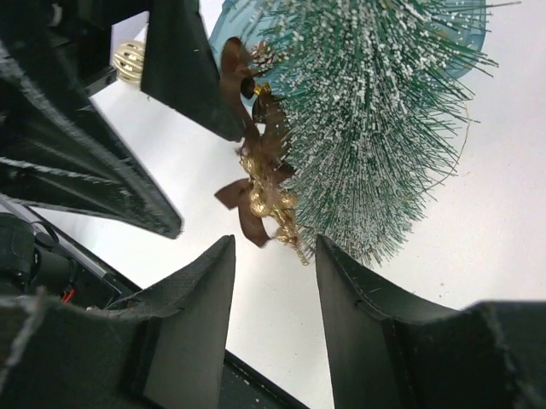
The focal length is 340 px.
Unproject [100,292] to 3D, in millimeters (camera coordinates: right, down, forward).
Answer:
(-238, 115, 445)

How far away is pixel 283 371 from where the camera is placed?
0.36 metres

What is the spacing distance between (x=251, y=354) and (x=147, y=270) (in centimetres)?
18.7

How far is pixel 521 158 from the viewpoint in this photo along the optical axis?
38.5cm

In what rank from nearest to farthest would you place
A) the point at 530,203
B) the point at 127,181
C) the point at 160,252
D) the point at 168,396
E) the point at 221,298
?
the point at 168,396, the point at 221,298, the point at 127,181, the point at 530,203, the point at 160,252

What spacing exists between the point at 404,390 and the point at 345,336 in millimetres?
33

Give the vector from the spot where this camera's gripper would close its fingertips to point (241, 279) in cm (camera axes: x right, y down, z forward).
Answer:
(-4.3, 7.3, 26.3)

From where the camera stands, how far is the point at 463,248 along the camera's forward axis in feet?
1.18

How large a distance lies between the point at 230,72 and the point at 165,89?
0.05 metres

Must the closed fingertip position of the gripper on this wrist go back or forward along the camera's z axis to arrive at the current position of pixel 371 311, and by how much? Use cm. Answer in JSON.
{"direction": "back", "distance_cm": 8.0}

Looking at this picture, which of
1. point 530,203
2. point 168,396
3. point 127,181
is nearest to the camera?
point 168,396

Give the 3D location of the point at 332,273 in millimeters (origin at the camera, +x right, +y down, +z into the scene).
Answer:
(17, 21, 105)

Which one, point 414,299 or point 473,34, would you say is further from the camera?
point 473,34

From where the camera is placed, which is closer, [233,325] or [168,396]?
[168,396]

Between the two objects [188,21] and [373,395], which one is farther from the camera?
[188,21]

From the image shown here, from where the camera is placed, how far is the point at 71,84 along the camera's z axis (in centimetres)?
12.5

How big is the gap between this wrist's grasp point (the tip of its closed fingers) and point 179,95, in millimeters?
127

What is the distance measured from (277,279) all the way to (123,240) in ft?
0.80

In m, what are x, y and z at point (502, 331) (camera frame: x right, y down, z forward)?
(0.022, 0.012, 0.032)

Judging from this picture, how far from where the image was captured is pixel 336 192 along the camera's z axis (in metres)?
0.21

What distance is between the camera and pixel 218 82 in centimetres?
20.3

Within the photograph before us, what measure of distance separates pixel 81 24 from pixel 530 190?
436mm

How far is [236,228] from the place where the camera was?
0.45 m

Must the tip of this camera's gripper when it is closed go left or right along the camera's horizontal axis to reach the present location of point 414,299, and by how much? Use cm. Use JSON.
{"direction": "right", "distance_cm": 3.4}

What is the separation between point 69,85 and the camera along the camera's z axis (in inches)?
4.88

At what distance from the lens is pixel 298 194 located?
212 millimetres

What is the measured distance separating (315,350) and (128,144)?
17.70 inches
